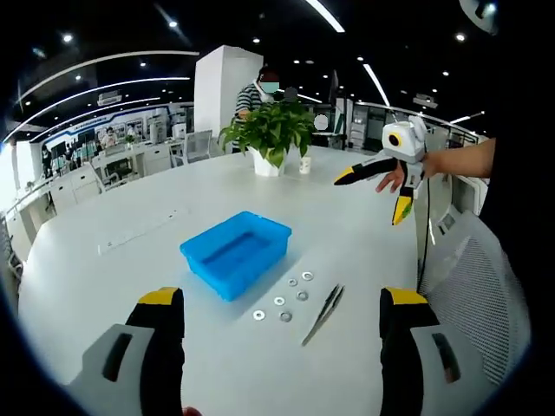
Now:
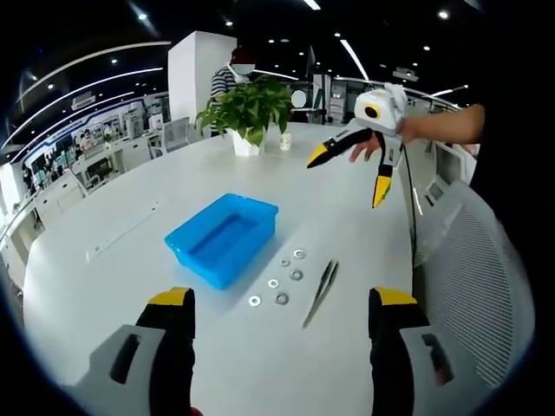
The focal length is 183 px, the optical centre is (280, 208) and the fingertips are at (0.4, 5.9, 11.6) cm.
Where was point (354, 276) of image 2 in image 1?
[358, 301]
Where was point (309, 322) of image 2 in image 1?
[309, 340]
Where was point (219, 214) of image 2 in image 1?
[235, 230]
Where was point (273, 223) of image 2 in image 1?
[285, 244]
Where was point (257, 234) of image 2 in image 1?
[269, 252]
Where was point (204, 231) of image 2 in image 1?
[218, 244]
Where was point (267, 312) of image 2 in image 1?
[270, 327]
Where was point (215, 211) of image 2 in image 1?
[231, 226]
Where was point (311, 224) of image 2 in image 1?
[323, 249]
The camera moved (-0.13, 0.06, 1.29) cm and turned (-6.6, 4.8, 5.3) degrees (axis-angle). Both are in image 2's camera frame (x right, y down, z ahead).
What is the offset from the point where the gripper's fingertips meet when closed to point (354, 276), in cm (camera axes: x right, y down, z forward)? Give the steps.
Same point in image 1: (358, 301)
Lens distortion: too large to triangulate
Depth ≈ 24.9 cm
Right of the camera ≈ 11.2 cm
Down from the camera ≈ 10.5 cm
Offset = (right, down, depth) − fingertips = (11.2, 10.5, 24.9) − (0.4, 5.9, 11.6) = (10.8, 4.6, 13.3) cm
If I closed now, would that point be between the fingertips? no
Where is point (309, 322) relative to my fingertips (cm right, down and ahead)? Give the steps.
Same point in image 1: (309, 340)
Lens distortion: too large to triangulate
Depth ≈ 19.4 cm
Right of the camera ≈ 3.6 cm
Down from the camera ≈ 14.2 cm
Offset = (right, down, depth) − fingertips = (3.6, 14.2, 19.4) − (0.4, 5.9, 11.6) = (3.2, 8.3, 7.8) cm
If I closed now, would that point be between the fingertips? no
